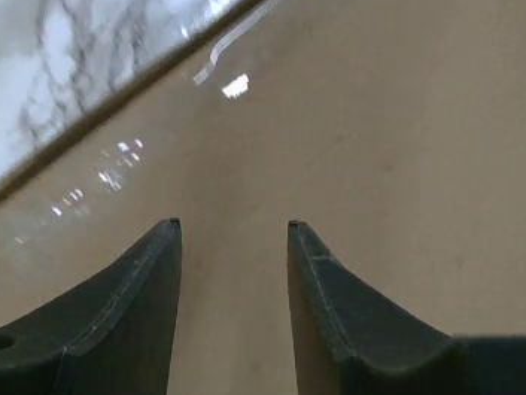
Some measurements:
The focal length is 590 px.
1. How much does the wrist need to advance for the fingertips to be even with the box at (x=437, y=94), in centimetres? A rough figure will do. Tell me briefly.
Around 7 cm to go.
